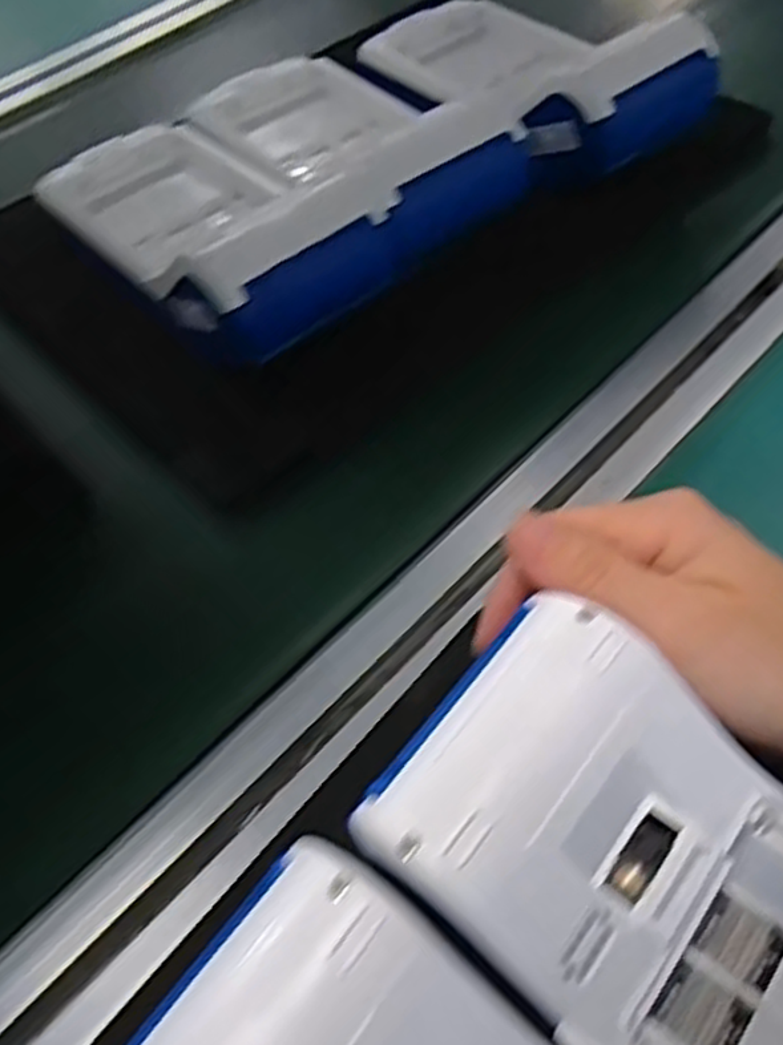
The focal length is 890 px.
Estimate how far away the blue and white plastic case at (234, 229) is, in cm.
39.0
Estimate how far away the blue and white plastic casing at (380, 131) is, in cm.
41.8
